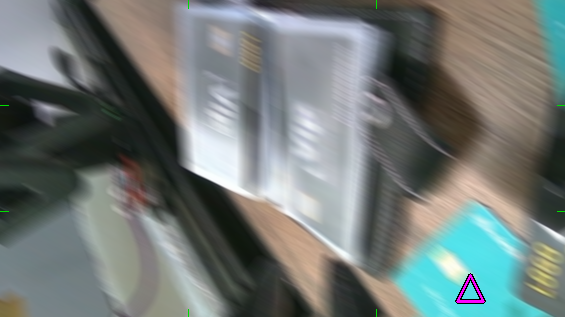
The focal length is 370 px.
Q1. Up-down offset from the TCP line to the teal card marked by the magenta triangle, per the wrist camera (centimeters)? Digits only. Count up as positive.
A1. -2.4

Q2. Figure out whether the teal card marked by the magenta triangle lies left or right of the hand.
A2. right

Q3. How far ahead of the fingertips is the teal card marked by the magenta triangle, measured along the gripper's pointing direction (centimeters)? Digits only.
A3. 2.2

